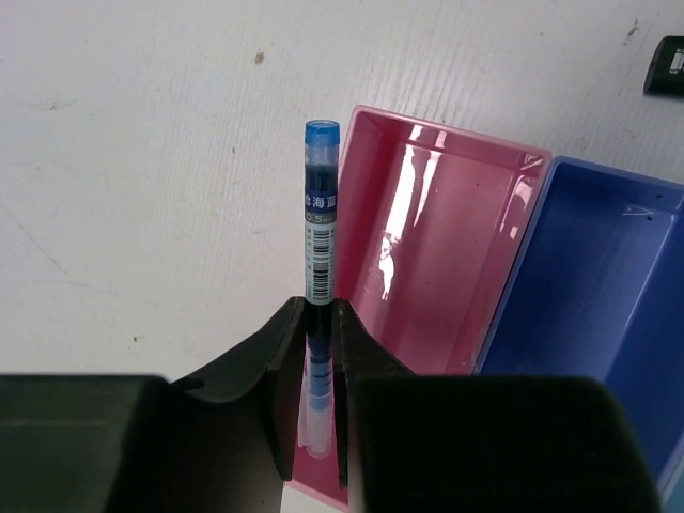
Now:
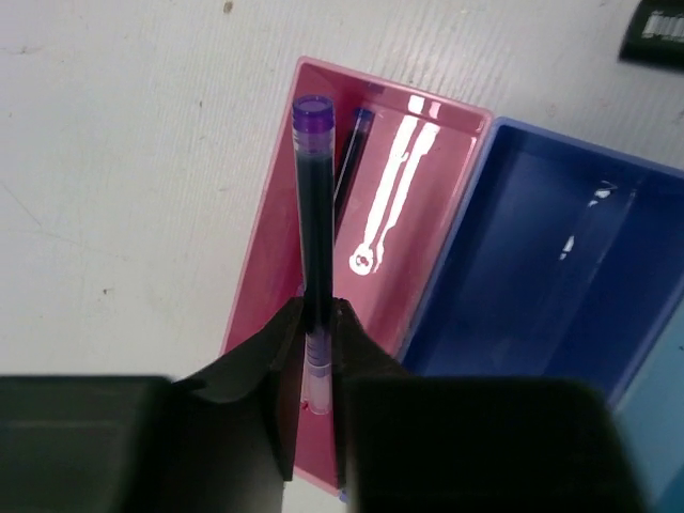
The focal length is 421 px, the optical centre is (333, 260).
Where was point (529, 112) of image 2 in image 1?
[562, 146]
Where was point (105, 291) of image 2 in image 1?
[135, 338]
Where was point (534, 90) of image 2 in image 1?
[565, 125]
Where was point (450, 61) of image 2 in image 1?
[481, 101]
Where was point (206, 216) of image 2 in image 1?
[241, 259]
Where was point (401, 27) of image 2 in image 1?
[431, 71]
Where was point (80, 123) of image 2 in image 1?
[110, 173]
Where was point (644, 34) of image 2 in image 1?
[671, 70]
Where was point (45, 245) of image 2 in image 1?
[72, 295]
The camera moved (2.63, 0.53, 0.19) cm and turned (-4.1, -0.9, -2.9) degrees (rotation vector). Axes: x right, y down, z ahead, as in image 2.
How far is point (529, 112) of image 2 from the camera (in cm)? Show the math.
In image 1: (562, 146)
Lens distortion: small
Without the rotation = (562, 146) rotated by (4.1, 0.9, 2.9) degrees = (582, 124)
Parallax in x = 582 − 529 = 53 px
Pixels from centre = 582 − 333 = 249 px
Depth = (focal length × move right − pixels from centre × move ahead) ÷ parallax = (421 × 2.63 − 249 × 0.19) ÷ 53 = (1107.23 − 47.31) ÷ 53 = 1059.92 ÷ 53 = 20.0 cm
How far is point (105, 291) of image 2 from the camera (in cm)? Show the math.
In image 1: (135, 338)
Lens distortion: small
Without the rotation = (135, 338) rotated by (4.1, 0.9, 2.9) degrees = (142, 297)
Parallax in x = 142 − 105 = 37 px
Pixels from centre = 142 − 333 = -191 px
Depth = (focal length × move right − pixels from centre × move ahead) ÷ parallax = (421 × 2.63 − (-191) × 0.19) ÷ 37 = (1107.23 − (-36.29)) ÷ 37 = 1143.52 ÷ 37 = 30.9 cm
